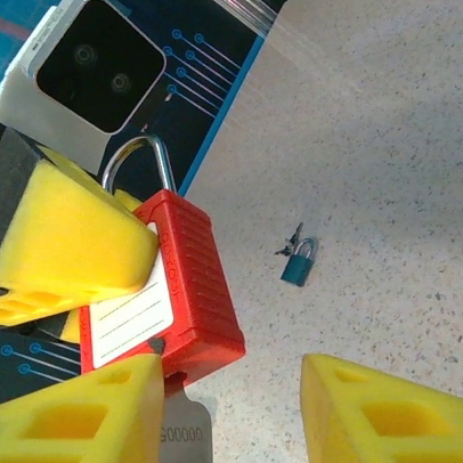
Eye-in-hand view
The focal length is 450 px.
- If I crop the image to keep only what lies right of the gripper, will the key at [293, 241] still be in the crop?
- yes
- From the camera's view, which way, left or right, would the gripper need to slide to meet the key at [293, 241]?
- right
